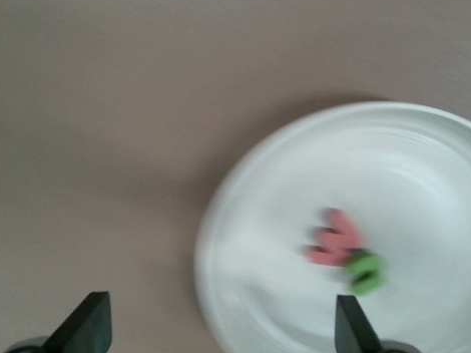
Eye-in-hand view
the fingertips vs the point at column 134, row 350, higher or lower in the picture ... Higher.
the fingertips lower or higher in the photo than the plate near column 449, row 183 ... Lower.
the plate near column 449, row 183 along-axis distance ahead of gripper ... 0.064 m.
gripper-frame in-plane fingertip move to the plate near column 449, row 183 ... 0.126 m right; 0.041 m up.
